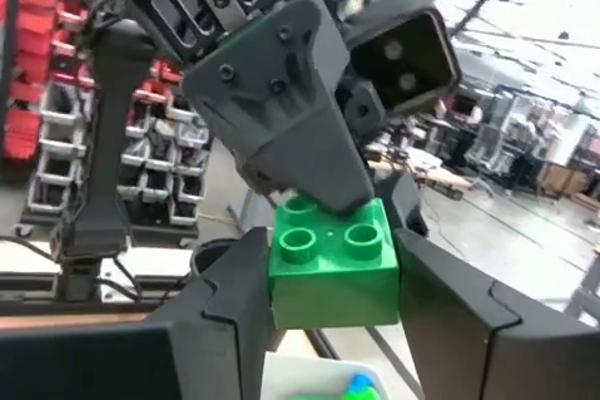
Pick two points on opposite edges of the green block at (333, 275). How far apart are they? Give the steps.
Physical size ≈ 2.8 cm
Edge pixels: (333, 215), (333, 326)
Apparent size = 326 − 215 = 111 px
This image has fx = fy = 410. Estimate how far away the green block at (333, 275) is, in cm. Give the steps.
Depth = focal length × physical size / apparent size = 410 × 2.8 / 111 = 10.3 cm
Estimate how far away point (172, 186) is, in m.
2.279
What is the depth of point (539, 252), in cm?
451.2
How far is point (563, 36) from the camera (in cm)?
510.5
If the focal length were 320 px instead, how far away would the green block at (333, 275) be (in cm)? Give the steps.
Depth = focal length × physical size / apparent size = 320 × 2.8 / 111 = 8.1 cm
